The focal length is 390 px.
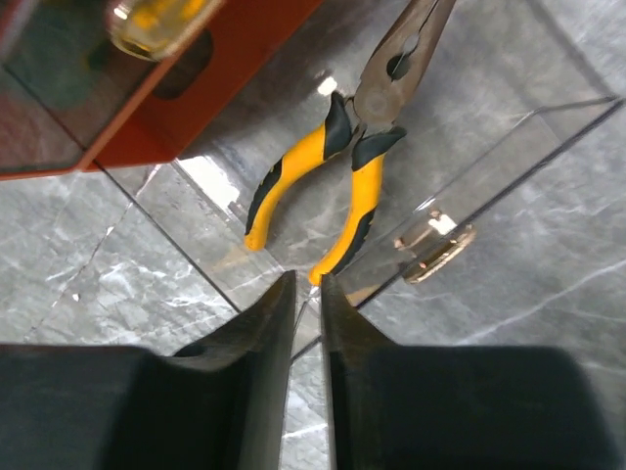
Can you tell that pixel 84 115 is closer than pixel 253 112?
Yes

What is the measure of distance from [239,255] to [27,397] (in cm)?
20.0

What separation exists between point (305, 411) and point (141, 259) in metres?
0.143

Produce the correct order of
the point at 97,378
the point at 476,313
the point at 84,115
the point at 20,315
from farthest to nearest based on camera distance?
the point at 20,315
the point at 476,313
the point at 84,115
the point at 97,378

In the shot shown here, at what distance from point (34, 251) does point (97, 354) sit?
10.85 inches

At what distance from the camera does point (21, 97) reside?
3.95 inches

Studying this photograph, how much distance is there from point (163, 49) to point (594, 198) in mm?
206

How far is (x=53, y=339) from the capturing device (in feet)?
0.871

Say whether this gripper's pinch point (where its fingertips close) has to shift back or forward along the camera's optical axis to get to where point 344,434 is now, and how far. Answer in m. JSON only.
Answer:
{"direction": "back", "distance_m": 0.096}

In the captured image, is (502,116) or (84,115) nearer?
(84,115)

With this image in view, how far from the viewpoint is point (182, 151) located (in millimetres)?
221

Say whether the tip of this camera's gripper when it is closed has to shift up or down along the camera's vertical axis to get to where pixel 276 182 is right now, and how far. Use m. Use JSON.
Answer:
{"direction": "up", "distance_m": 0.042}

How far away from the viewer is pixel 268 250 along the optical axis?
0.227 metres

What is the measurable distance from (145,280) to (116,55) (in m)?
0.163

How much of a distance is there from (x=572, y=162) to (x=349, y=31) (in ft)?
0.428

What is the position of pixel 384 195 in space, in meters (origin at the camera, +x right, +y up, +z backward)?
(0.035, 0.020, -0.210)

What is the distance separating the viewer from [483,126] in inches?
7.66

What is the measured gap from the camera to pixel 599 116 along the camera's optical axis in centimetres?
18.5

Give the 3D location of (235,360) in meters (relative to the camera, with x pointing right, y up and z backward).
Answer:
(-0.014, -0.022, -0.065)

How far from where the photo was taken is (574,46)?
0.181m

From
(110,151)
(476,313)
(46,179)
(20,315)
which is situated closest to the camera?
(110,151)

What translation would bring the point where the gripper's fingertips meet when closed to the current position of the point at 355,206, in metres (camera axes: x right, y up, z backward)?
(0.021, 0.030, -0.022)

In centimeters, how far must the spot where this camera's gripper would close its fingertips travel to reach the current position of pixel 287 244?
7.7

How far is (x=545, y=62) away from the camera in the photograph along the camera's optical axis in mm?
184

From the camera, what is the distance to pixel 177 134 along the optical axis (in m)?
0.215

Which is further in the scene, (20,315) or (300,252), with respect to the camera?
(20,315)

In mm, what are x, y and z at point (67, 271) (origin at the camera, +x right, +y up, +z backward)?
(-167, -26, -251)
